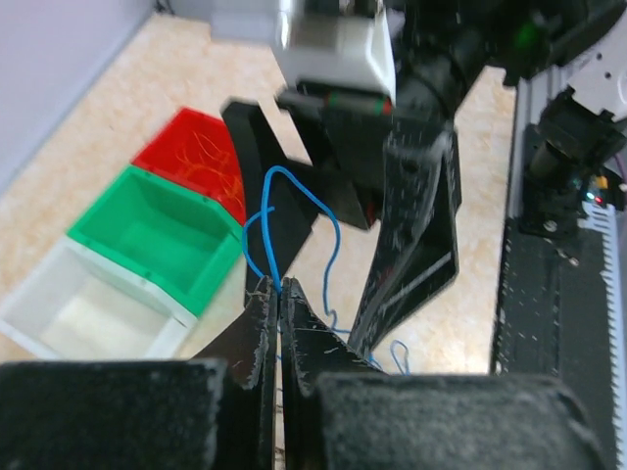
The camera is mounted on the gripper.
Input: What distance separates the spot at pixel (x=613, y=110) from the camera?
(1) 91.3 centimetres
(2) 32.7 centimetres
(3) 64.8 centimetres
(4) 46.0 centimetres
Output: 4
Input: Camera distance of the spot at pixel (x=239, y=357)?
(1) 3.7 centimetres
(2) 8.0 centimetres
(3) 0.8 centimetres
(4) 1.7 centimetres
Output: 2
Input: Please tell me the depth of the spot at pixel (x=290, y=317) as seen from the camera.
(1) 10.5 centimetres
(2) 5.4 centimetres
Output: 1
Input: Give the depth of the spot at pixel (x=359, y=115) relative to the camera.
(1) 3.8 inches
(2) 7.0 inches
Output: 2
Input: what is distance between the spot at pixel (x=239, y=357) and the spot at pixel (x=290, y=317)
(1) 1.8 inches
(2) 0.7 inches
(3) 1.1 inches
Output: 3
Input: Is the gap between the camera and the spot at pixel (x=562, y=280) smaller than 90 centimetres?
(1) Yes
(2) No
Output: 1
